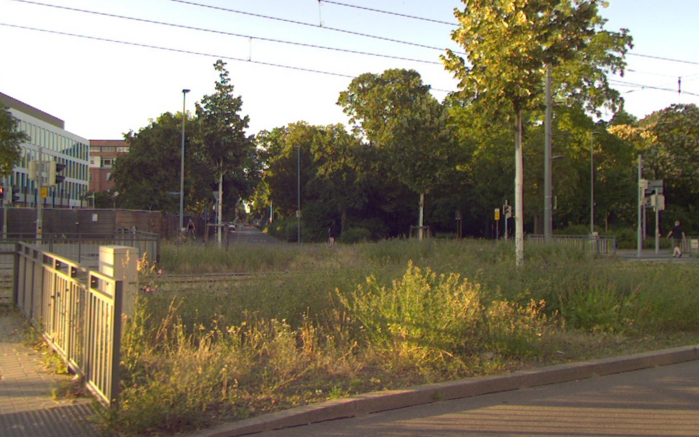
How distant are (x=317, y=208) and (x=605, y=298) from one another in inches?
1889

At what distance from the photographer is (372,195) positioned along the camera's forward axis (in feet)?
193

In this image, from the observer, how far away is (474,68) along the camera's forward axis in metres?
11.3

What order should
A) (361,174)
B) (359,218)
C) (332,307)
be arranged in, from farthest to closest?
(359,218) > (361,174) > (332,307)

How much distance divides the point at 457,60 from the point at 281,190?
60253 mm

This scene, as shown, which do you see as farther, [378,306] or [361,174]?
[361,174]

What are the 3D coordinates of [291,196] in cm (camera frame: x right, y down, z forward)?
(-664, -236, 6925)

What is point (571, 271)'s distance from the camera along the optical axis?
28.3 feet

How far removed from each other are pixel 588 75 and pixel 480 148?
1002cm

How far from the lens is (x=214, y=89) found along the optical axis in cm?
2011

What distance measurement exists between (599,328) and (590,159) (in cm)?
5083

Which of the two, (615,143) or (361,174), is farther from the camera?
(615,143)

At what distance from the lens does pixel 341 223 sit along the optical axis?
55732 millimetres

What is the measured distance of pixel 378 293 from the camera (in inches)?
256

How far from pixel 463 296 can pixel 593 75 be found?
52.8 meters

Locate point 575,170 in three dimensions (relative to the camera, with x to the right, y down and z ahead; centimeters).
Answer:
(1825, -385, 5410)

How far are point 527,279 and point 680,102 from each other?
58364 millimetres

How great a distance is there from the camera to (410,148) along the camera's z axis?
2580cm

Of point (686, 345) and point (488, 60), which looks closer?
point (686, 345)

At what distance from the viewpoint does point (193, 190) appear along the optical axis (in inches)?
2399

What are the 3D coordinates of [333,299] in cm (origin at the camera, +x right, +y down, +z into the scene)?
(-21, 89, 708)

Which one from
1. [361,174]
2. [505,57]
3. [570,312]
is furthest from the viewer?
[361,174]

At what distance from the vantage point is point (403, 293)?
6.07 metres
